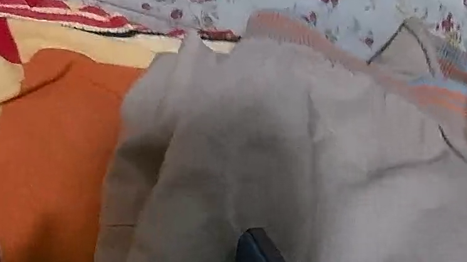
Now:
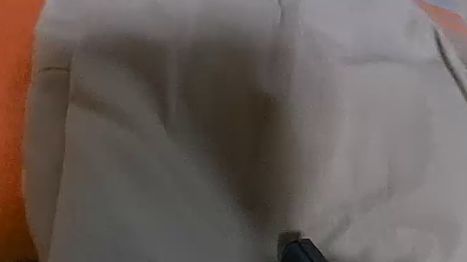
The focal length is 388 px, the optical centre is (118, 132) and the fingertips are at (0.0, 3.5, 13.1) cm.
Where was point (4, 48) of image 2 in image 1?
[69, 190]
